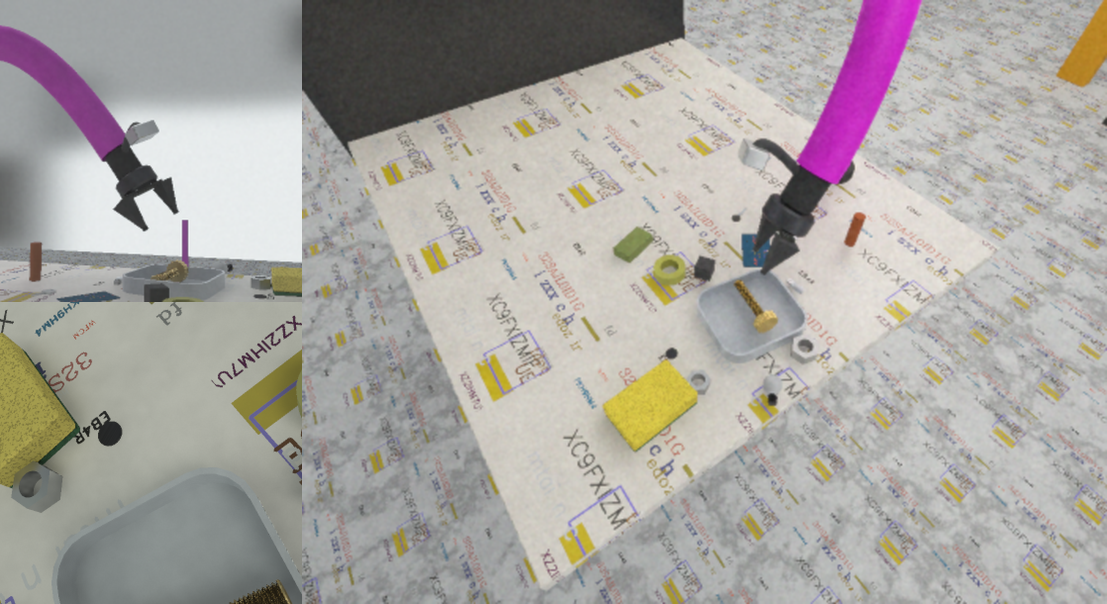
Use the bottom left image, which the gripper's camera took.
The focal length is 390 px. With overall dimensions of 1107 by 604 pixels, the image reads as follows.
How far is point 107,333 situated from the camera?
341 millimetres

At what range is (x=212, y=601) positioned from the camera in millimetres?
235

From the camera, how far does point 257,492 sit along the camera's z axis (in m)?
0.248

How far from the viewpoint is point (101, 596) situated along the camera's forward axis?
26.3cm

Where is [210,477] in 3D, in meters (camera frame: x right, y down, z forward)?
(0.037, 0.015, 0.246)

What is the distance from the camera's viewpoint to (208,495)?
25.7 centimetres

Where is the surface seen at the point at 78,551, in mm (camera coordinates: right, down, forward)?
(-49, 67, 270)

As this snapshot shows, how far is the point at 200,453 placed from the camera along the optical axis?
0.272 m

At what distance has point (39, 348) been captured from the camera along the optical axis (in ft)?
1.202

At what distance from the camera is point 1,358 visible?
332 mm

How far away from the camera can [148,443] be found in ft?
0.952
